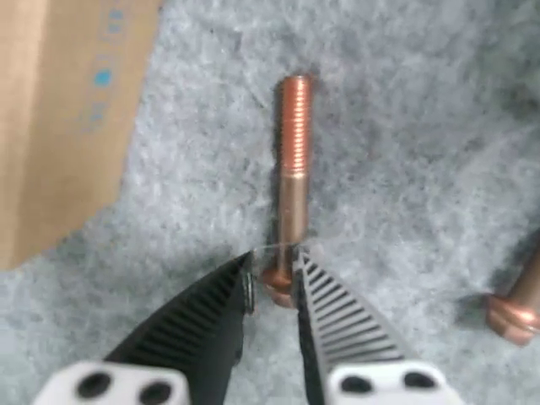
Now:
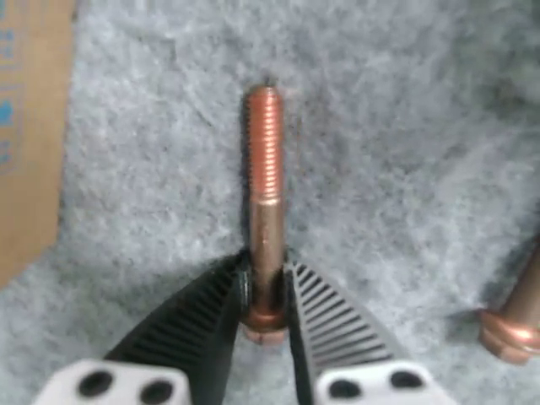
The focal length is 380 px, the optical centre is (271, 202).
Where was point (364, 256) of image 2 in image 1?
[386, 237]
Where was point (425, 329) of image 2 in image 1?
[436, 311]
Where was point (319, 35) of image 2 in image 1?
[364, 36]
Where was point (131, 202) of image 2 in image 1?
[185, 170]
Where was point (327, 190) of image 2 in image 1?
[358, 173]
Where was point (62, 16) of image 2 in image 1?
[153, 5]
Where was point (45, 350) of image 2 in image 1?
[89, 305]
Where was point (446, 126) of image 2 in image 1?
[468, 122]
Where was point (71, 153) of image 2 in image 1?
[139, 124]
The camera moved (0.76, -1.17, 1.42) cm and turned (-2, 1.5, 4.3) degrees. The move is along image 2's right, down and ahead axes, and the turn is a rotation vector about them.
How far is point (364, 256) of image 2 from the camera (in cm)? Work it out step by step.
Match in image 1: (386, 237)
Lens distortion: small
Corrected for the turn = (386, 237) rotated by (2, -1.5, -4.3) degrees = (377, 215)
Shift in y = 215 − 256 = -41 px
Pixels from centre = 215 − 202 = 13 px
Depth = (focal length × move down − pixels from centre × move ahead) / shift = (380 × (-1.17) − 13 × 1.42) / (-41) = (-444.6 − 18.46) / (-41) = -463.06 / (-41) = 11.3 cm
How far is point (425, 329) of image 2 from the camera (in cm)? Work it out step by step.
Match in image 1: (436, 311)
Lens distortion: small
Corrected for the turn = (436, 311) rotated by (2, -1.5, -4.3) degrees = (430, 284)
Shift in y = 284 − 329 = -45 px
Pixels from centre = 284 − 202 = 82 px
Depth = (focal length × move down − pixels from centre × move ahead) / shift = (380 × (-1.17) − 82 × 1.42) / (-45) = (-444.6 − 116.44) / (-45) = -561.04 / (-45) = 12.5 cm
